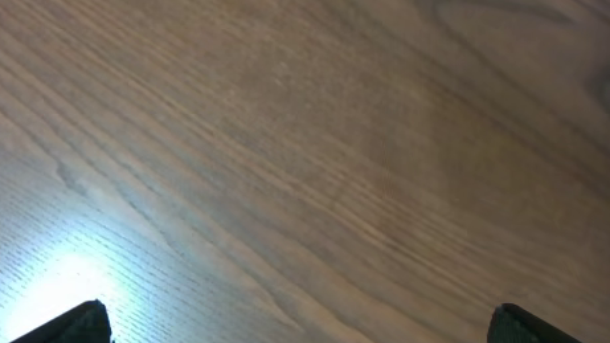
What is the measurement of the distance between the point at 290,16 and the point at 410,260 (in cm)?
19.1

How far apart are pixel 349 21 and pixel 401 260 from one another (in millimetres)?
171

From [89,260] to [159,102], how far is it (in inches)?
4.79

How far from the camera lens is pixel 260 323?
297 mm

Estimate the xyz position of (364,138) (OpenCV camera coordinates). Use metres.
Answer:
(0.041, -0.023, 0.302)

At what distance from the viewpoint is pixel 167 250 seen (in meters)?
0.297

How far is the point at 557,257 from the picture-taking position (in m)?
0.302

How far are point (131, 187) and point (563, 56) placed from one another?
1.043ft

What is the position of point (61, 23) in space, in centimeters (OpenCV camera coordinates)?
(-17.4, -10.6, 30.2)

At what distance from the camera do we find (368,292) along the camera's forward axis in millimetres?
299

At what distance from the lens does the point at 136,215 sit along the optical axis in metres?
0.298

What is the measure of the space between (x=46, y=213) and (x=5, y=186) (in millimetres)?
36

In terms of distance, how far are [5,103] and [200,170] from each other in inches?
5.81

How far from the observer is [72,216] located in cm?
29.7

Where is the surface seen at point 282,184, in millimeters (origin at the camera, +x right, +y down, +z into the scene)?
(-16, 9, 300)

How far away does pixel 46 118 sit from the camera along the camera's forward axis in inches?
11.77

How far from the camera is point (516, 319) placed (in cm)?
8.3

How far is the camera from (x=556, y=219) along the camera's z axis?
0.303 m
